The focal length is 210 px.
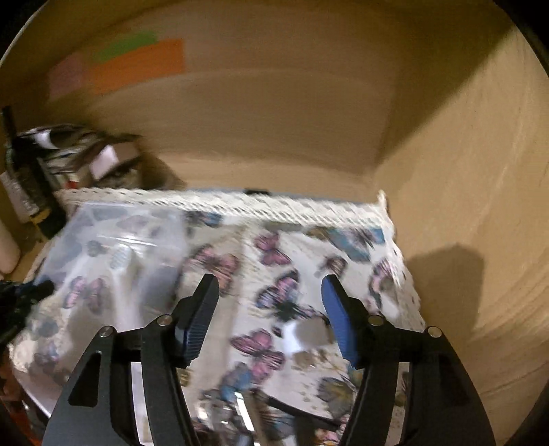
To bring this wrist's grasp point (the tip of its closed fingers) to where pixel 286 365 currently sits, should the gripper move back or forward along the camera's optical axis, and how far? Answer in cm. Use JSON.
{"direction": "forward", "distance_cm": 4.0}

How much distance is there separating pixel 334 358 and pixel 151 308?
20.0 centimetres

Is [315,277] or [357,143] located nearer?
[315,277]

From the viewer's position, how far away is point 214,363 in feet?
0.545

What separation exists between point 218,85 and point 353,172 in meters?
0.260

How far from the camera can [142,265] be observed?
23.4 cm

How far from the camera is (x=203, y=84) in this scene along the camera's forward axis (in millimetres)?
251

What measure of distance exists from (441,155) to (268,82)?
0.239 metres

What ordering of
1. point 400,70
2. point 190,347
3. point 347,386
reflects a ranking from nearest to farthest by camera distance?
point 190,347 < point 347,386 < point 400,70

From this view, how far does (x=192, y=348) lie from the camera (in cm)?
6.7

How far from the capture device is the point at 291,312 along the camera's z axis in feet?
0.685

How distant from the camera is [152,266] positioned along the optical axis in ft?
0.770

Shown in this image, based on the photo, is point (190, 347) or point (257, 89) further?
point (257, 89)

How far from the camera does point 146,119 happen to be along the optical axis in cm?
28.7

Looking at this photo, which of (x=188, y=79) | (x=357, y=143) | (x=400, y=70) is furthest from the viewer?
(x=357, y=143)

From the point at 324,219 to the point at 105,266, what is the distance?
0.318 metres

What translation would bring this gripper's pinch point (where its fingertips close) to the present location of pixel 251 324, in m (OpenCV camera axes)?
(-0.019, 0.061, 0.069)

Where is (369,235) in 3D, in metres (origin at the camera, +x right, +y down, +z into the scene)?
(0.141, 0.011, 0.274)

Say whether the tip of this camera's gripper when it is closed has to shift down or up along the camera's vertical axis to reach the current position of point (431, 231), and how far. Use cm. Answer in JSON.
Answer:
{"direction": "up", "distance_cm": 3.3}

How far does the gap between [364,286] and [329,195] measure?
19.3 cm

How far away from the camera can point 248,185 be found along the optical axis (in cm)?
37.5

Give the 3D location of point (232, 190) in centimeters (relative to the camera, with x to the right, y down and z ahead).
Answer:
(-6.5, -6.7, 37.0)

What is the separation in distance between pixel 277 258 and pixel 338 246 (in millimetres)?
83

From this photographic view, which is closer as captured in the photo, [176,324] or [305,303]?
[176,324]

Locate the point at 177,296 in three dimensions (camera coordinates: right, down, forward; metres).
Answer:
(-0.102, 0.076, 0.212)

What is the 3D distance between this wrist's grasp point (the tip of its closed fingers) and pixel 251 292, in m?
0.103

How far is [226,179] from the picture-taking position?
1.213ft
